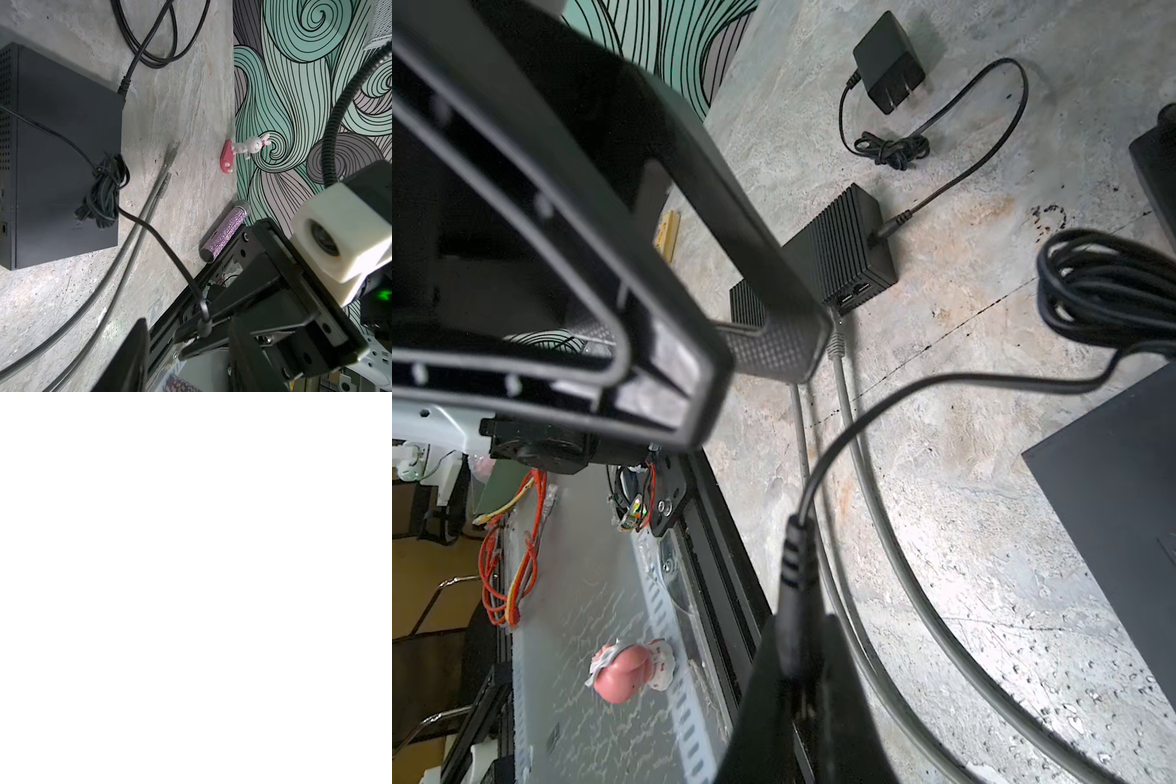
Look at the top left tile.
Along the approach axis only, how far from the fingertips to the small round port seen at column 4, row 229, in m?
0.085 m
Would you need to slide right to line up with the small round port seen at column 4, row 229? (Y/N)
N
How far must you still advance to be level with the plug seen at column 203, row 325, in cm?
2.5 cm
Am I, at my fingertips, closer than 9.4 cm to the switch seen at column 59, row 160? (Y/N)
N
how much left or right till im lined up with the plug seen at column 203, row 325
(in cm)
right 1.0 cm
